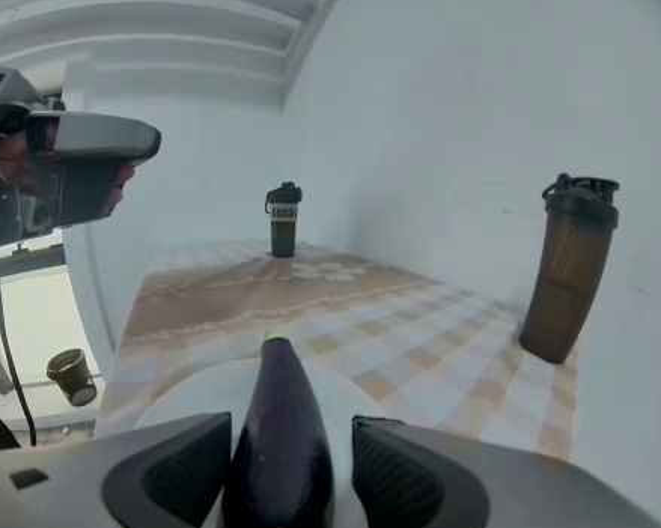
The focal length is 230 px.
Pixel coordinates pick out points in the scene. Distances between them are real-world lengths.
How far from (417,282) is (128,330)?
1.781ft

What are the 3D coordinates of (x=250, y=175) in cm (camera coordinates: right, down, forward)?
(-38.6, -45.9, 109.2)

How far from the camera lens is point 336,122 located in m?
0.801

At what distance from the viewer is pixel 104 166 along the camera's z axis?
12.7 centimetres

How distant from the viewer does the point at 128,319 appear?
228 mm

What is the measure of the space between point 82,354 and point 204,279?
1.306 meters

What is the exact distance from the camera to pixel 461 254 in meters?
0.505

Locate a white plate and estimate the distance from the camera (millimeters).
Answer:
[178, 403], 112 millimeters

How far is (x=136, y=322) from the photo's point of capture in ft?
0.730

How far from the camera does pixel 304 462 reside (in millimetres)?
79

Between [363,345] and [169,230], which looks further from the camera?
[169,230]

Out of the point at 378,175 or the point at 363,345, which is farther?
the point at 378,175

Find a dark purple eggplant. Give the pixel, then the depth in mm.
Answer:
(277, 443), 82 mm

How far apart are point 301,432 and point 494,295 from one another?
1.674 feet

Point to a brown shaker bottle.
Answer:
(569, 270)

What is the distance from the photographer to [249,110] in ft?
3.363

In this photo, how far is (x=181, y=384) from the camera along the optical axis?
5.05 inches

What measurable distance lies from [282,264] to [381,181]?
379 mm

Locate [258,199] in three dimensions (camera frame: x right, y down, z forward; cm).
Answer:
(-36.1, -34.2, 113.4)

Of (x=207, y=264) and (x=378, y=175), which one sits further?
(x=378, y=175)
